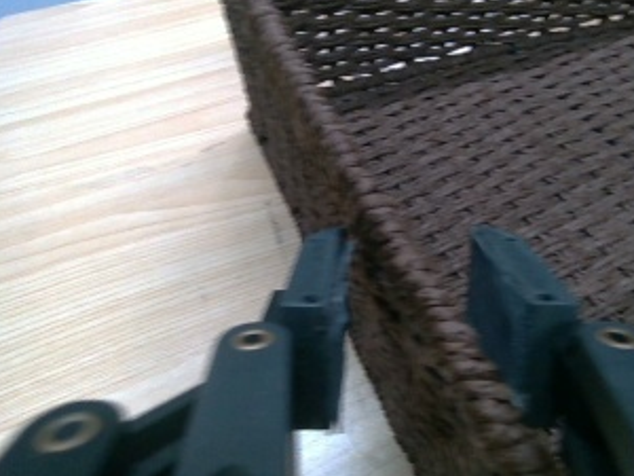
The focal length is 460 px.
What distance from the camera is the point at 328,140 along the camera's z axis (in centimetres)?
11.2

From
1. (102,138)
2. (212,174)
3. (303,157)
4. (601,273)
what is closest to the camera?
(303,157)

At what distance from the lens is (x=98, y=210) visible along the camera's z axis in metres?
0.265

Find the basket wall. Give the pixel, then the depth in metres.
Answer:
[411, 343], 0.095 metres

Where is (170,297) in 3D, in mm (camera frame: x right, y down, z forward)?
(-70, 29, 229)

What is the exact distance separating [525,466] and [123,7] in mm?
427

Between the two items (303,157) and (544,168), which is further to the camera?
(544,168)

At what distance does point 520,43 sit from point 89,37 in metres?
0.313

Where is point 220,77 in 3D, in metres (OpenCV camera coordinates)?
(-0.065, -0.110, 0.323)

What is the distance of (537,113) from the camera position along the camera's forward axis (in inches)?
10.23

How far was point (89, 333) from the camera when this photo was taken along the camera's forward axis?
0.731 feet

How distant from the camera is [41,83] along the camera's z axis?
333mm

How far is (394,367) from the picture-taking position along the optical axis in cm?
13.0

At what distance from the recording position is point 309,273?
0.086 meters

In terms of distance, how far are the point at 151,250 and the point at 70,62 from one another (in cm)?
18.8

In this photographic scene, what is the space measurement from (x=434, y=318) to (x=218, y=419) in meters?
0.041

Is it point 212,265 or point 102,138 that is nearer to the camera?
point 212,265

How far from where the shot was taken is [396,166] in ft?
0.800
